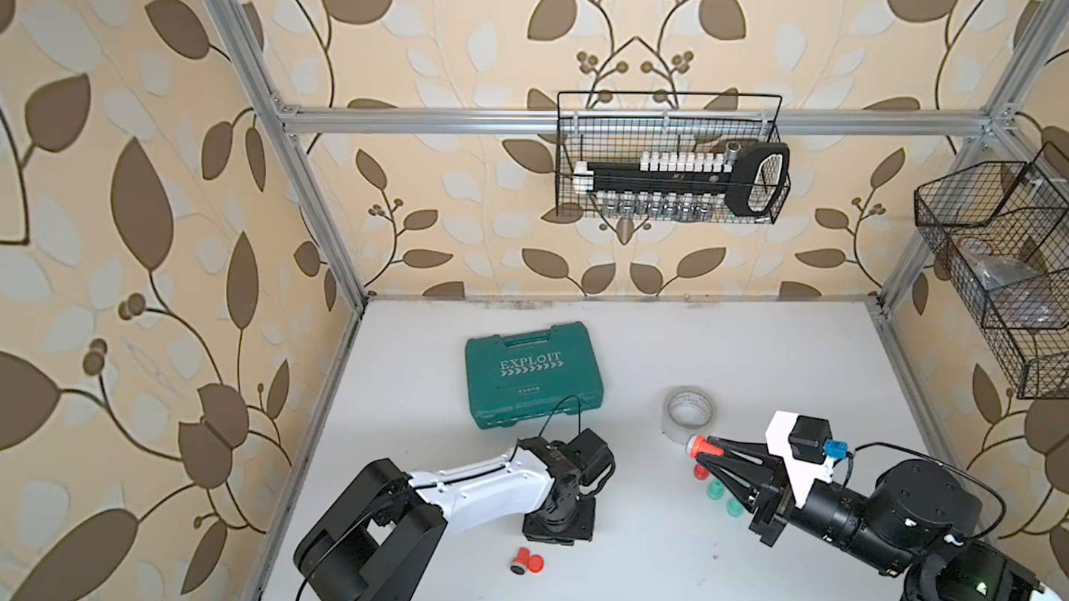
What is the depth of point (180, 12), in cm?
75.3
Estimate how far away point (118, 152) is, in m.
0.650
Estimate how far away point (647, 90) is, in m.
0.900
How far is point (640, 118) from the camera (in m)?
0.920
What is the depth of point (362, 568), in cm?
46.4
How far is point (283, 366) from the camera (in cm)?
99.7
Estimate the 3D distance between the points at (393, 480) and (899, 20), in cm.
94.0
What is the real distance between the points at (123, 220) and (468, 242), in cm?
59.0
